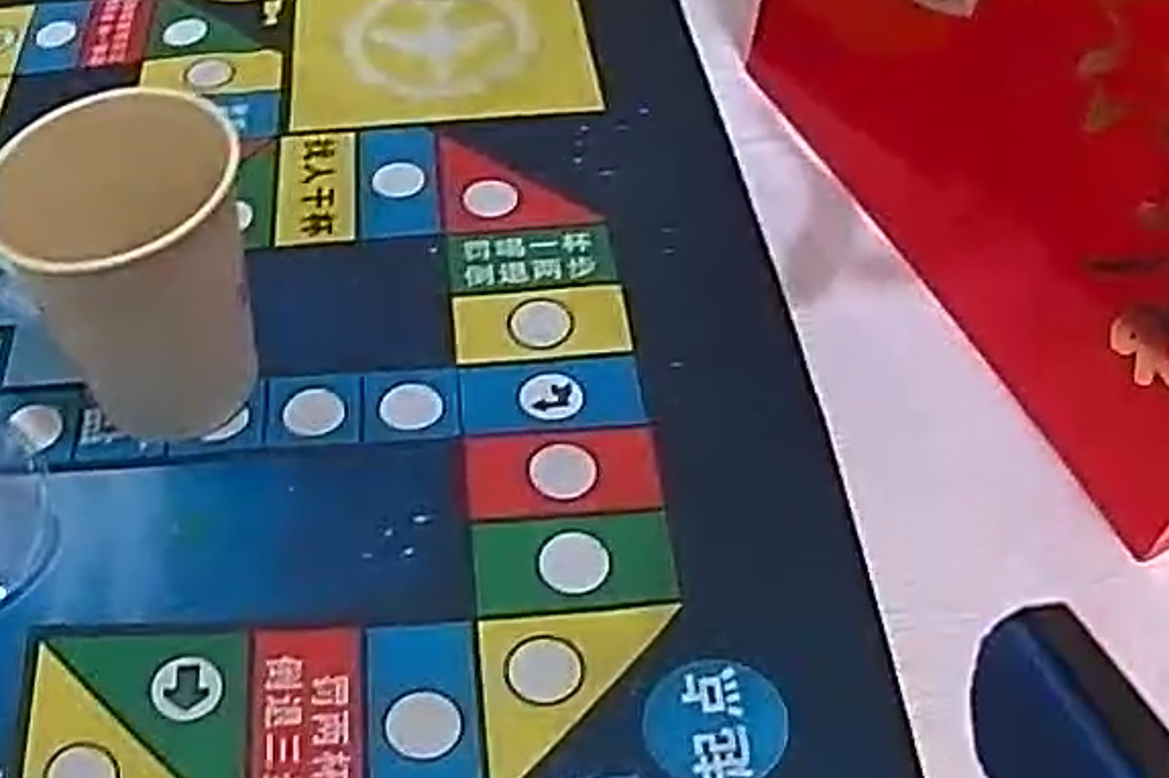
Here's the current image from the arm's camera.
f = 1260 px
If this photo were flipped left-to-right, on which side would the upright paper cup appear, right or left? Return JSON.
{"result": "right"}

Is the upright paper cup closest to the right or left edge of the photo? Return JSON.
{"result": "left"}

